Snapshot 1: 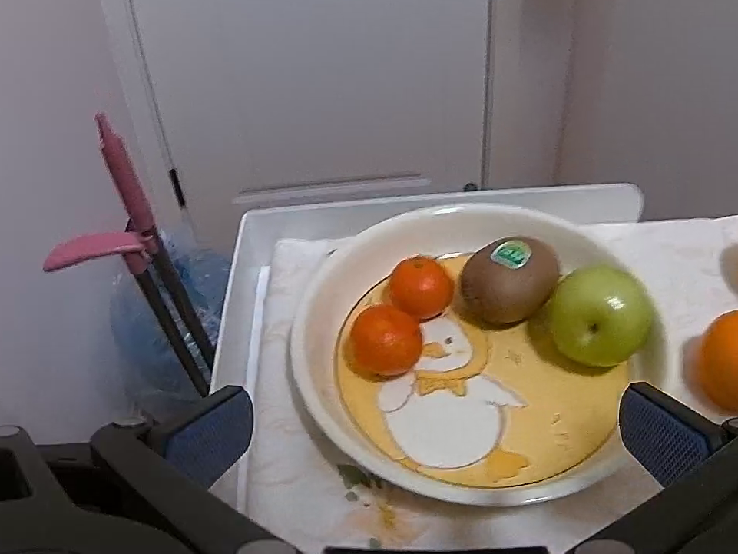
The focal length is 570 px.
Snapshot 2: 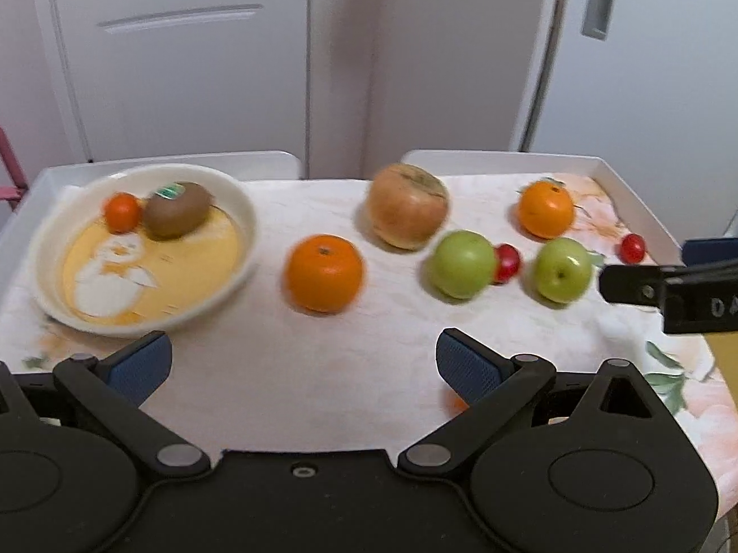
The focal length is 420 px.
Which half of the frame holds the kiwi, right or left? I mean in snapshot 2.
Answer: Left
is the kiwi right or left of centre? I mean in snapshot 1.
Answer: Right
